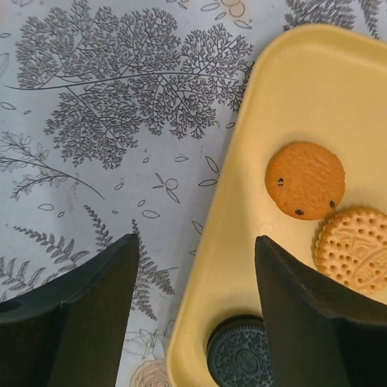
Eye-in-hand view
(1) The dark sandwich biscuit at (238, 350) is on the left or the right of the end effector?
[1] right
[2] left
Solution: [1]
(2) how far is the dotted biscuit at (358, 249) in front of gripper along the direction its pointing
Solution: 1.7 cm
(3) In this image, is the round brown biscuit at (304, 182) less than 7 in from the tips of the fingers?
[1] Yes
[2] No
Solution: [1]
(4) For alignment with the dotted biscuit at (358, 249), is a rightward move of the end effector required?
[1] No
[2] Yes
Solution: [2]
